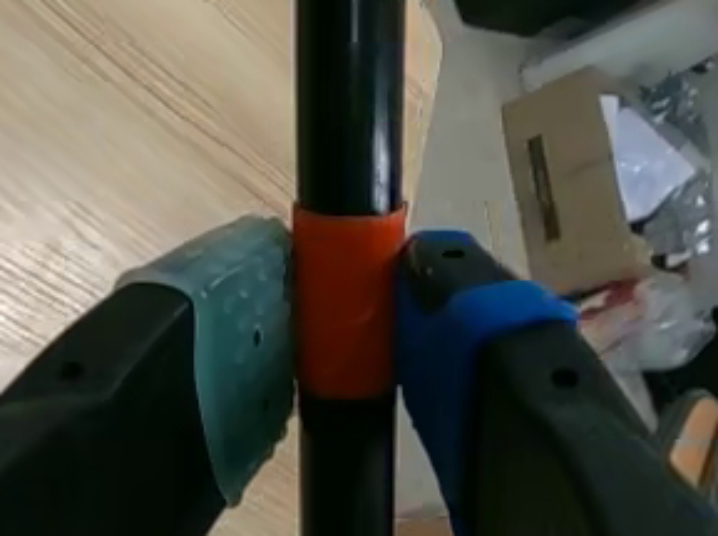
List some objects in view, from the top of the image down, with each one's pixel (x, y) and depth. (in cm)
1. cardboard box: [577, 232]; 203.8 cm
2. clear plastic bag: [657, 321]; 200.0 cm

